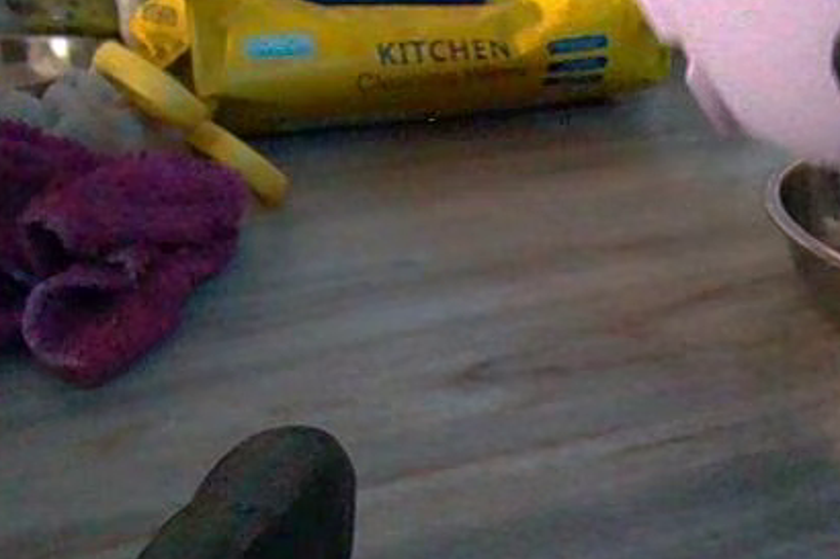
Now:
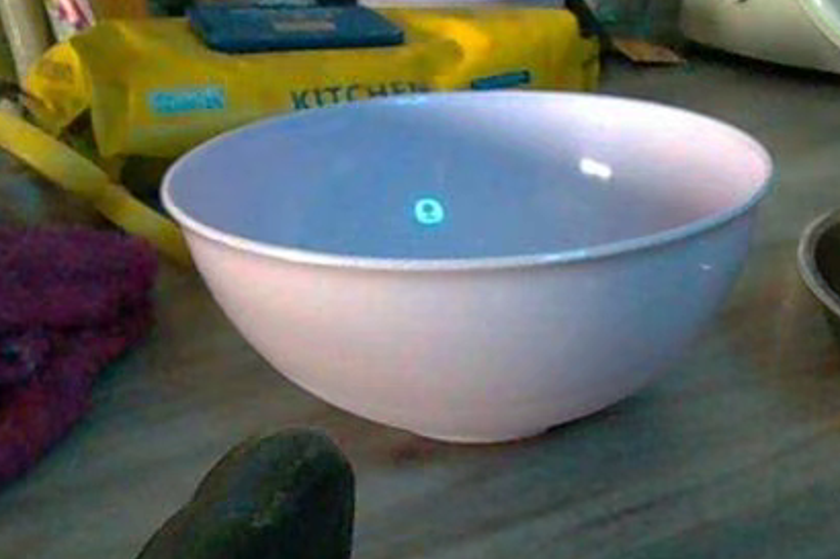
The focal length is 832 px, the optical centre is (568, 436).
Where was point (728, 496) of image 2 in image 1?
[766, 433]
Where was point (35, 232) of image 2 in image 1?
[142, 155]
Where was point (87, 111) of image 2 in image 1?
[187, 53]
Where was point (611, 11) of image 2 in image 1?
out of view
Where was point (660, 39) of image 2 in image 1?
hidden
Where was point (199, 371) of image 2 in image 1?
[280, 295]
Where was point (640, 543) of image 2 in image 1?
[679, 467]
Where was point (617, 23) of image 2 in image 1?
out of view
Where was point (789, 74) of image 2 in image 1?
out of view
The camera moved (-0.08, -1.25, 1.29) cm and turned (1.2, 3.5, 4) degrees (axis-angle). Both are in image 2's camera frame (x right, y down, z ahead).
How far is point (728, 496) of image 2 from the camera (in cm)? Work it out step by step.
In image 1: (766, 433)
Lens distortion: small
With the camera's turn undone = (766, 433) rotated by (-1.2, -3.5, -4) degrees = (713, 438)
Disparity in y = 438 - 496 = -58 px
Pixels from centre = 438 - 436 = 2 px
Depth = (focal length * move down - pixels from centre * move ahead) / disparity = (832 * (-1.25) - 2 * 1.29) / (-58) = (-1040 - 2.58) / (-58) = -1042.58 / (-58) = 18.0 cm
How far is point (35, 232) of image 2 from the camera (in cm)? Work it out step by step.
In image 1: (142, 155)
Lens distortion: too large to triangulate
Estimated depth ~ 21.3 cm
